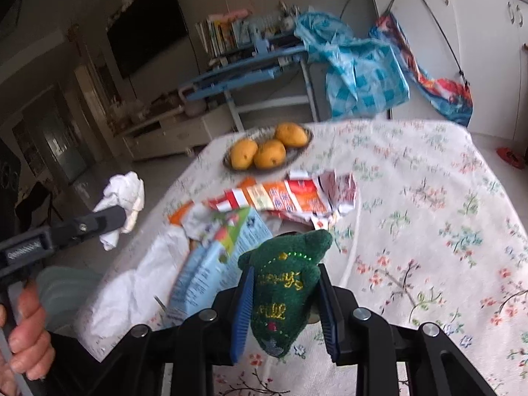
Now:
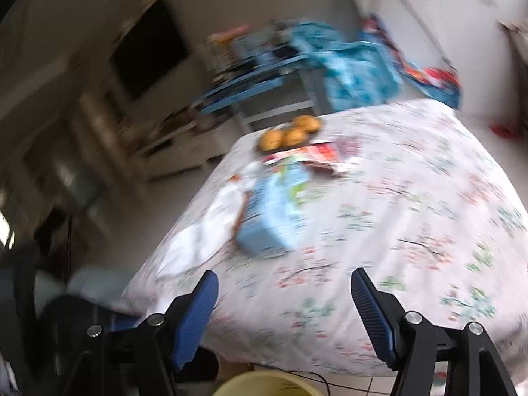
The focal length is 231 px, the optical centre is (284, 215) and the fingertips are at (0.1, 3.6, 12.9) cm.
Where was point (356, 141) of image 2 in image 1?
[349, 182]
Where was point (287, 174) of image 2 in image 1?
[241, 234]
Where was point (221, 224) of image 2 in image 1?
[157, 283]
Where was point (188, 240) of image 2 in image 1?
[121, 293]
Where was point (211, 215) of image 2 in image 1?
[145, 271]
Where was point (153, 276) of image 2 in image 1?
[90, 326]
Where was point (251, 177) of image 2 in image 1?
[197, 224]
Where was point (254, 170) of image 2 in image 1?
[201, 216]
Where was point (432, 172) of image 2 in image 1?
[450, 250]
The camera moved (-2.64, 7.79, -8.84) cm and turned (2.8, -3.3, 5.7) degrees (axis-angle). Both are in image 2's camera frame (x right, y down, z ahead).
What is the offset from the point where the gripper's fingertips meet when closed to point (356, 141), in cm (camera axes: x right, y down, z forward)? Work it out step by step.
Match in image 1: (349, 182)
Lens distortion: too large to triangulate
Depth ≈ 30.6 cm
Right of the camera ≈ 10.2 cm
Down from the camera ≈ -10.7 cm
Offset = (right, down, depth) - fingertips = (10.2, -10.7, 30.6) - (0.1, 3.6, 12.9) = (10.1, -14.3, 17.7) cm
Between the fingers? no
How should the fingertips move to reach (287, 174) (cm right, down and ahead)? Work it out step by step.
Match in image 1: (241, 234)
Lens distortion: small
Corrected for the turn = (241, 234) rotated by (-2.8, 3.3, -5.7) degrees = (257, 249)
Shift in y = 249 - 174 = 75 px
Pixels from centre = 249 - 215 = 34 px
Depth = (focal length * move down - pixels from centre * move ahead) / shift = (231 * 7.79 - 34 * (-8.84)) / 75 = (1799.49 - (-300.56)) / 75 = 2100.05 / 75 = 28.0 cm
Right of the camera = (x - centre x) * depth / focal length = (287 - 284) * 28.0 / 231 = 0.4 cm
Down from the camera = (y - centre y) * depth / focal length = (174 - 215) * 28.0 / 231 = -5.0 cm
Offset = (right, down, depth) - fingertips = (0.4, -5.0, 28.0) - (0.1, 3.6, 12.9) = (0.3, -8.6, 15.1) cm
Between the fingers? no
